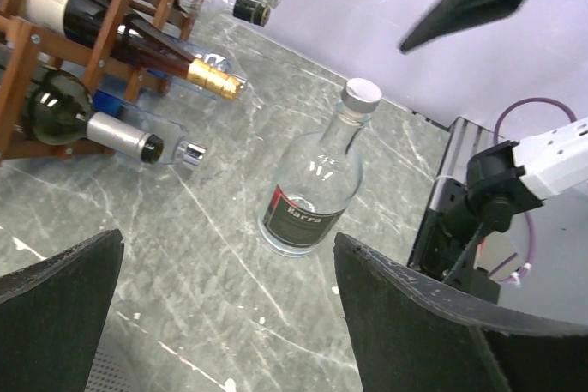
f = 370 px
<question>With y growing downward, would a filter keeping objects whose y is greater than the y of the grey perforated round disc seen at (x=112, y=385) keep the silver cap seen at (x=362, y=92)?</question>
<answer>no</answer>
<question>To carry the silver cap seen at (x=362, y=92) over to the grey perforated round disc seen at (x=112, y=385), should the arm head toward the left side of the frame?</question>
<answer>yes</answer>
<question>To separate the grey perforated round disc seen at (x=112, y=385) from the silver cap seen at (x=362, y=92) by inserting the gripper between them, on which side of the grey perforated round disc seen at (x=112, y=385) does it enter in the image, left or right?</question>
<answer>right</answer>
